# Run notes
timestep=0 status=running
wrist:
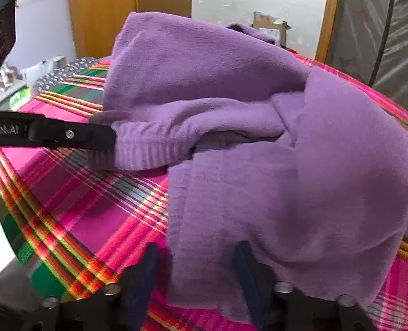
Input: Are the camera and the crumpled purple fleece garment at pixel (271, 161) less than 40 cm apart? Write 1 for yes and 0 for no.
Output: 1
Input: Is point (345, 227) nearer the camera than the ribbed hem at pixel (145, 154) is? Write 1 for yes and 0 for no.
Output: 1
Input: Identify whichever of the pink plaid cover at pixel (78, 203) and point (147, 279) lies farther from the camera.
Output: The pink plaid cover at pixel (78, 203).
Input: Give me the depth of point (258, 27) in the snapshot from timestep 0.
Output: Approximately 112.3 cm.
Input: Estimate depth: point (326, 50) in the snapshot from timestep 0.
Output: Approximately 106.7 cm.
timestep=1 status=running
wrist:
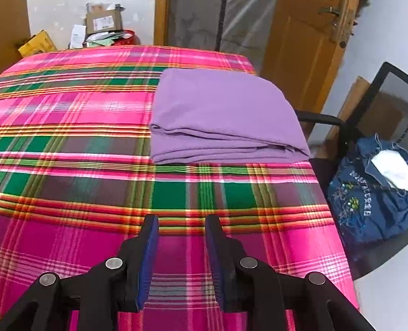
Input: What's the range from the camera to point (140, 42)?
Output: Approximately 125.9 cm.
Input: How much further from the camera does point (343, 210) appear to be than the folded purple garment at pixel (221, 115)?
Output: Approximately 27.1 cm.
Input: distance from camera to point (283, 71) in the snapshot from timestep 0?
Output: Approximately 17.7 cm.
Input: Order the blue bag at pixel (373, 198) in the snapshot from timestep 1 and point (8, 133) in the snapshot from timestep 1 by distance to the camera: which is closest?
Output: Point (8, 133) in the snapshot from timestep 1.
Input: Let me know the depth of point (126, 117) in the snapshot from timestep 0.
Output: Approximately 17.7 cm.
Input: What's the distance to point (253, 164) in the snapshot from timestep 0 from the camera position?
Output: Approximately 17.3 cm.
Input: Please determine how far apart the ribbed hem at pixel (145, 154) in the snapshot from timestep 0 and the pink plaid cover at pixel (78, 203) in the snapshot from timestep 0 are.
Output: Approximately 6.8 cm.
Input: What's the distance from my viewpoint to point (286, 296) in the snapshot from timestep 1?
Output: Approximately 6.8 cm.
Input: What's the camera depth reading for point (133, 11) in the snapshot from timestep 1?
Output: Approximately 110.0 cm.
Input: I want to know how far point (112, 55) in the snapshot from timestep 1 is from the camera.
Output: Approximately 51.8 cm.
